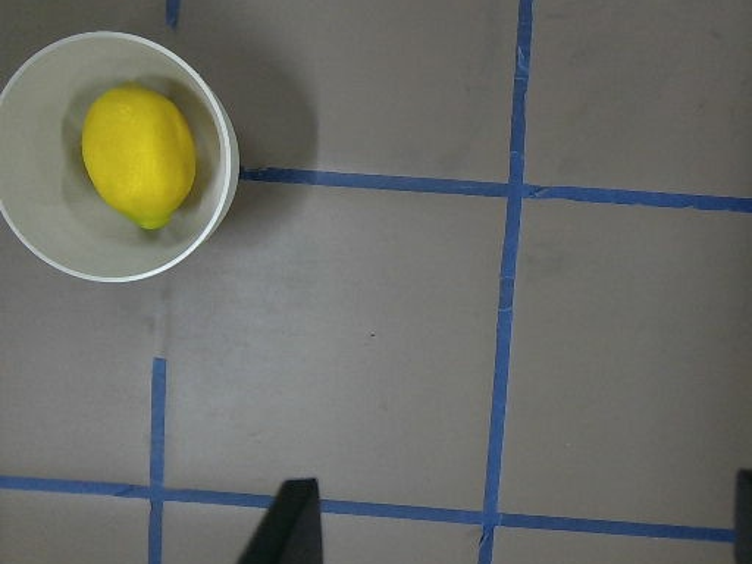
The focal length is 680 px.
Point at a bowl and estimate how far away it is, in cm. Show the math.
Location: (53, 207)
Endpoints: (118, 33), (118, 281)
Size in pixels = 281 − 33 = 248 px
Physical size ≈ 15.2 cm
Distance from the camera = focal length × physical size / size in pixels = 680 × 15.2 / 248 = 41.7 cm
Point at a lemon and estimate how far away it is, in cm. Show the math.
Location: (138, 152)
Endpoints: (105, 201), (171, 102)
Size in pixels = √((171 − 105)² + (201 − 102)²) = 119 px
Physical size ≈ 7.5 cm
Distance from the camera = focal length × physical size / size in pixels = 680 × 7.5 / 119 = 42.9 cm
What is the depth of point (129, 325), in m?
0.495
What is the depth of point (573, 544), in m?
0.501
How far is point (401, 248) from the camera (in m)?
0.485
